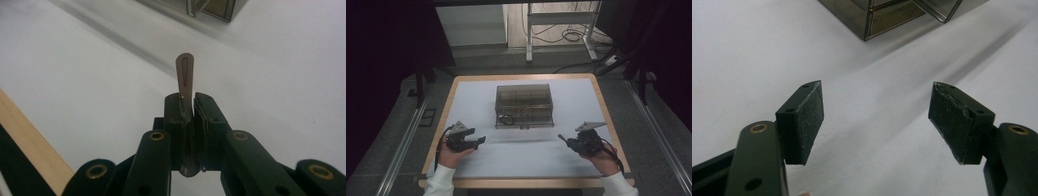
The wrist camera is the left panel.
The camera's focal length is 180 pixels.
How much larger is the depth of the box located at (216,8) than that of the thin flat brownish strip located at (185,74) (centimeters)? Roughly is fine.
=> 12 cm
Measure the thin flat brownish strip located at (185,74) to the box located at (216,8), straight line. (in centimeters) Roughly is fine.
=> 16 cm
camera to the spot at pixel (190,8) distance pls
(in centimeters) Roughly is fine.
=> 13 cm
